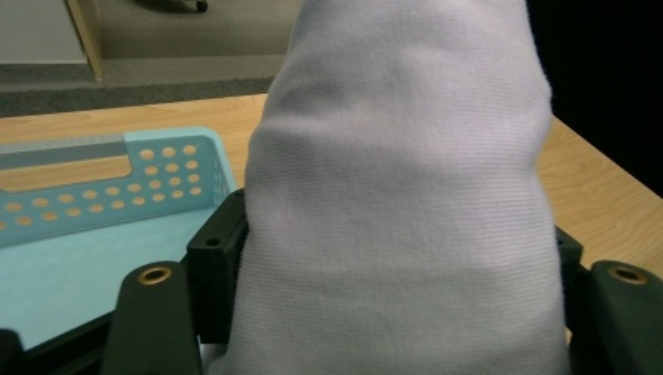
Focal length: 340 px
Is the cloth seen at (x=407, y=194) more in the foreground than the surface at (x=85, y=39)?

Yes

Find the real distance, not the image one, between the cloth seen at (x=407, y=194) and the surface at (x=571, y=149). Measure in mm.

Roughly 588 millimetres

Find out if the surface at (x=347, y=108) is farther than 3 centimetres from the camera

Yes

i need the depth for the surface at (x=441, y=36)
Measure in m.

Roughly 0.053 metres

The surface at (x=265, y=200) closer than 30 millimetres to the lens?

No

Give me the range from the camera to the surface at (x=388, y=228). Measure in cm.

Roughly 5.6 centimetres

